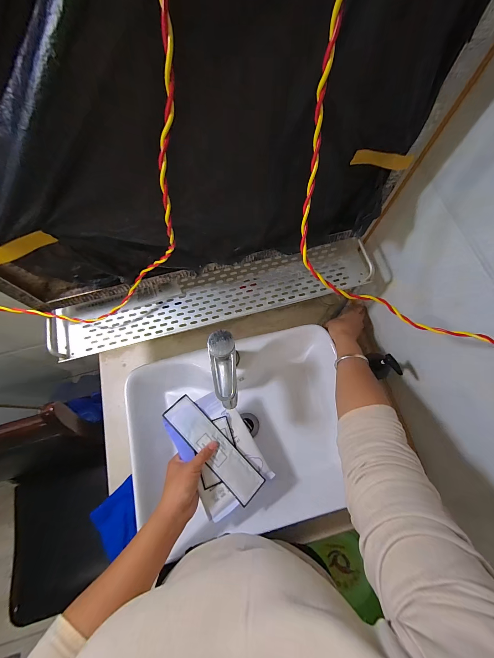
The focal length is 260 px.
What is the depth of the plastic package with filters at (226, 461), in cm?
48.7
